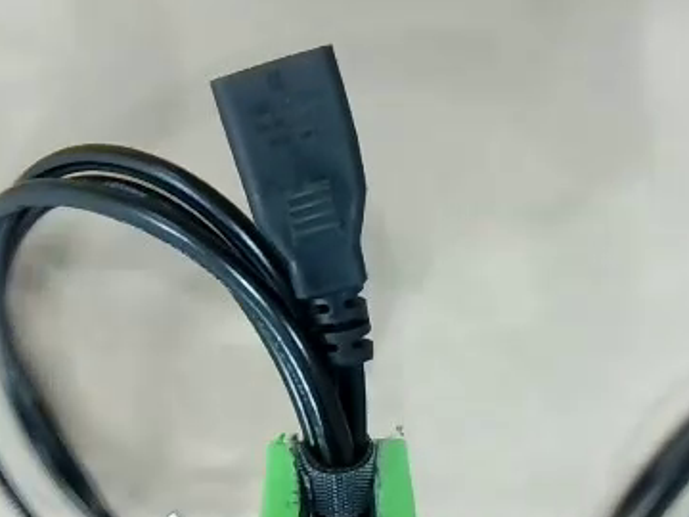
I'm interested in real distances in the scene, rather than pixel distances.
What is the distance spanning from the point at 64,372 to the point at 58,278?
34 mm

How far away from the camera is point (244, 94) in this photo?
0.118 metres

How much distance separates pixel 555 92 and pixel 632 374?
0.096 meters

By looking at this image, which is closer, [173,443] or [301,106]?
[301,106]

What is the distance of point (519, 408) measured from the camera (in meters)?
0.220

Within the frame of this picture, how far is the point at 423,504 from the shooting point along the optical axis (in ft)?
0.762

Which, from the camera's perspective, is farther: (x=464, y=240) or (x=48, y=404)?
(x=48, y=404)

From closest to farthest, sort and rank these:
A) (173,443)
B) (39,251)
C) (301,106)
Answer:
(301,106), (39,251), (173,443)

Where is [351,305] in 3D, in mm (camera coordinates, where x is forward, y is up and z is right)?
(130, -9, 1)

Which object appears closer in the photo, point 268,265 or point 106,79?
point 268,265

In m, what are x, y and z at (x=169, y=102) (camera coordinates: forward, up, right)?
(0.192, 0.045, -0.050)

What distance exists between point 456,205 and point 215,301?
7.9 centimetres

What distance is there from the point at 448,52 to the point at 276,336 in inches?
3.93

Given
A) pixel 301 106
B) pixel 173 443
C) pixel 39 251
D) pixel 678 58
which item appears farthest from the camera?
pixel 173 443

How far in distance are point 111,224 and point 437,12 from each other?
0.375 feet

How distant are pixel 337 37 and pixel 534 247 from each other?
0.084 meters

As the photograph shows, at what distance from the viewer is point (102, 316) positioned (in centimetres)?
21.4

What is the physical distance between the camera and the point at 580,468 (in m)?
0.226

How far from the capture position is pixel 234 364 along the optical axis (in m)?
0.217

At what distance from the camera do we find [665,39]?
0.593 feet

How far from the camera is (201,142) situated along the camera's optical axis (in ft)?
0.643

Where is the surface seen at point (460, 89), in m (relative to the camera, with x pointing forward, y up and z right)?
(0.189, 0.048, 0.032)

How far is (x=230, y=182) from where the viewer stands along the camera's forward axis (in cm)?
19.9
